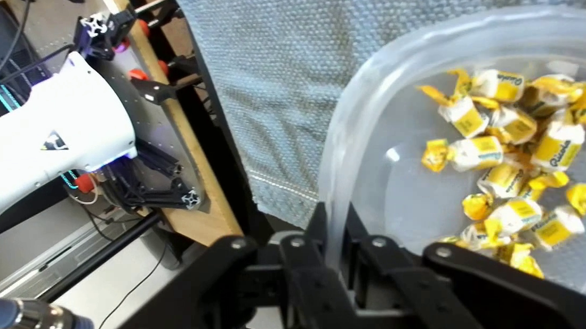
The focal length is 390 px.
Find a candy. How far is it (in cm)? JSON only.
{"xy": [559, 147], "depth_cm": 19.0}
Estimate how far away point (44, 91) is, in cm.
55.0
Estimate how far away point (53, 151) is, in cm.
54.1
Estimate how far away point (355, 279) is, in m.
0.100
